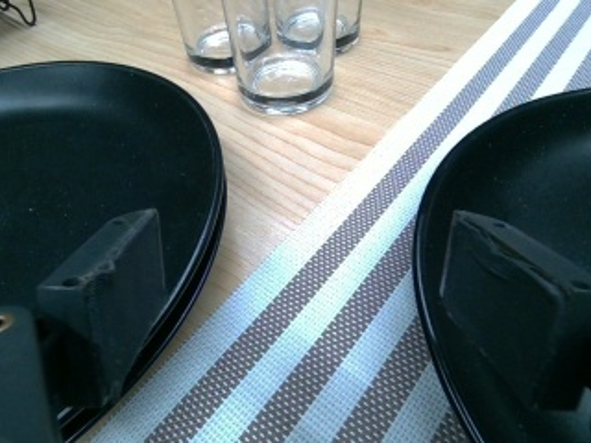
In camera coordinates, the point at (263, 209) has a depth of 18.5 centimetres.
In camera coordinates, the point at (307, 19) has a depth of 19.4 centimetres.
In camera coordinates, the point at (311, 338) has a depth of 14.4 centimetres.
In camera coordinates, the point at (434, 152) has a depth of 20.3 centimetres.
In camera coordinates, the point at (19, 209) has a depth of 17.0 centimetres.
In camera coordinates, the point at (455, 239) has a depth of 8.8 centimetres.
